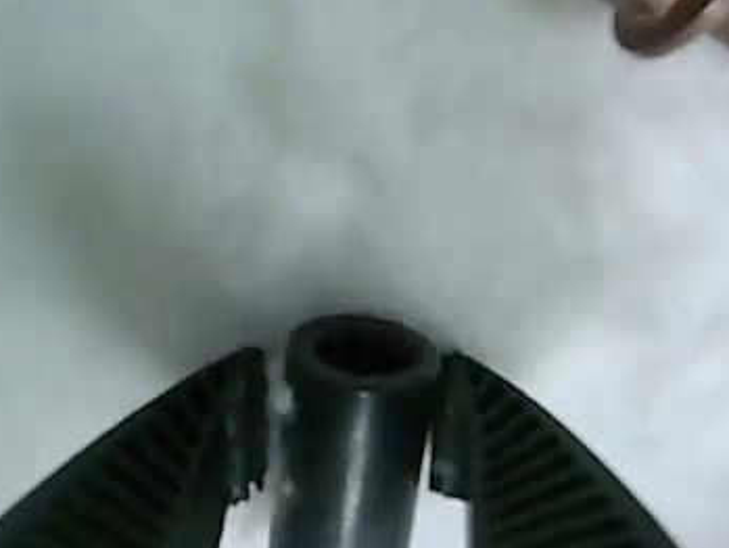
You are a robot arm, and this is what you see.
Looking through the camera, the surface at (579, 406) is about 14.5 centimeters away.
Between the surface at (203, 233) and the surface at (360, 507), the distance is 4.3 centimeters.
Seen from the camera, the surface at (360, 507) lies at a depth of 12.8 centimeters.
